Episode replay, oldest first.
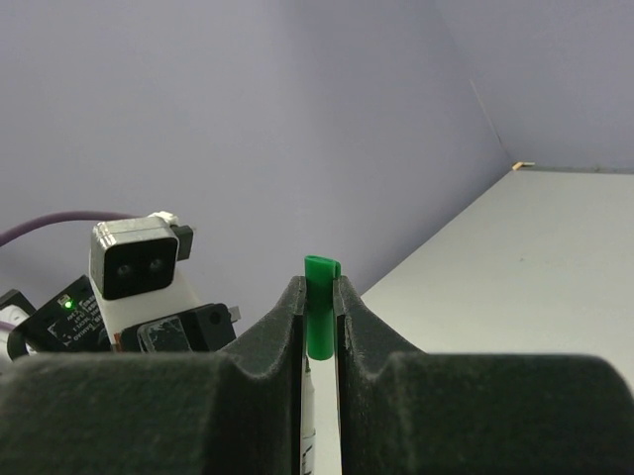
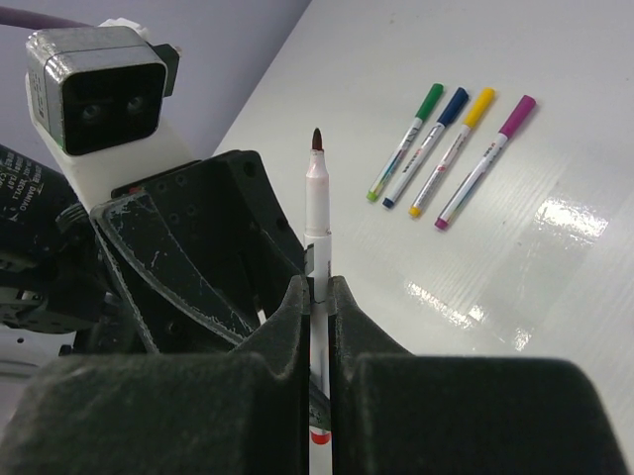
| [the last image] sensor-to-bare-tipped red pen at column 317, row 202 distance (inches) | 5 |
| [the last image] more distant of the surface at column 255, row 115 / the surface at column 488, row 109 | surface at column 255, row 115 |
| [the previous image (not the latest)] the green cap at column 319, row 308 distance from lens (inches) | 6 |
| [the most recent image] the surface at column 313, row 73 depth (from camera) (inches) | 23 |
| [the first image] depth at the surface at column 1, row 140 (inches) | 23 |
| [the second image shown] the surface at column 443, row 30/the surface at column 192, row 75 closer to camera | surface at column 443, row 30 |
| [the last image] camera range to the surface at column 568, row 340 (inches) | 10 |
